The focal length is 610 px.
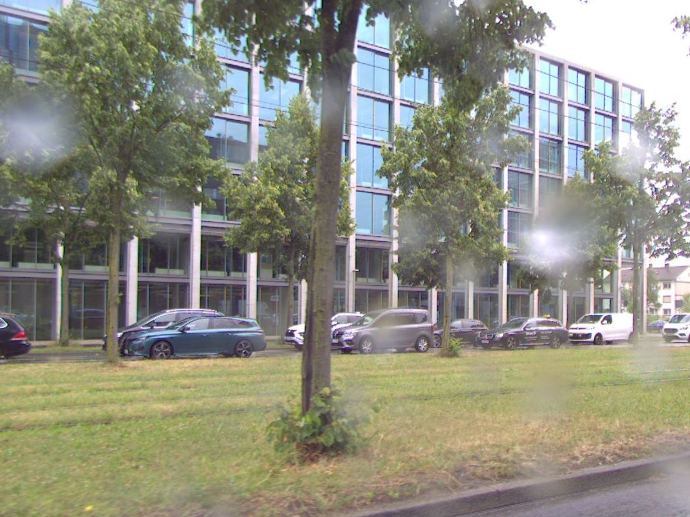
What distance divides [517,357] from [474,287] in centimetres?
3582

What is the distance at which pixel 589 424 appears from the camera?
689 cm

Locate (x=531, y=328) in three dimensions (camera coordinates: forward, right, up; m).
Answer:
(28.30, 8.87, -3.20)

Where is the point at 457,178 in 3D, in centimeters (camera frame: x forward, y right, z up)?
(2014, 370, 254)

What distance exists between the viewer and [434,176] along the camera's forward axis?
72.1ft

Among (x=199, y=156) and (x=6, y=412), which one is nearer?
(x=6, y=412)

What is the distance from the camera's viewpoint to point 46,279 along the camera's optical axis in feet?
123

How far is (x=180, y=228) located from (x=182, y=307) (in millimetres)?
4988

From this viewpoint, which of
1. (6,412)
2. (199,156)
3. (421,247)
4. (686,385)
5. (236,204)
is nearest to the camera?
(6,412)

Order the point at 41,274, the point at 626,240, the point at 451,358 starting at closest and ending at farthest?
1. the point at 451,358
2. the point at 626,240
3. the point at 41,274

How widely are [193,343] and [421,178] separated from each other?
29.7 feet

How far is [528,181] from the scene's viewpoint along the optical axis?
54.3 m

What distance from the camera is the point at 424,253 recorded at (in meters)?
34.3

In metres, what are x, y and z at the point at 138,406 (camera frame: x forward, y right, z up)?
(8.59, -2.86, -1.99)

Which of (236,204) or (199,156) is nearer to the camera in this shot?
(199,156)

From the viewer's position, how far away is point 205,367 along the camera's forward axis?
48.0 ft

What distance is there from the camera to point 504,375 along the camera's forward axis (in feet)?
42.5

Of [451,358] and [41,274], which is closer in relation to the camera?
[451,358]

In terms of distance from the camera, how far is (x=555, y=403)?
8592 mm

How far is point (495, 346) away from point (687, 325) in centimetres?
2435

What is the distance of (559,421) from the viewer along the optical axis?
717cm

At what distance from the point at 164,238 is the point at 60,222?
24.5 m

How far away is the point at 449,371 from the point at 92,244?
18523 mm
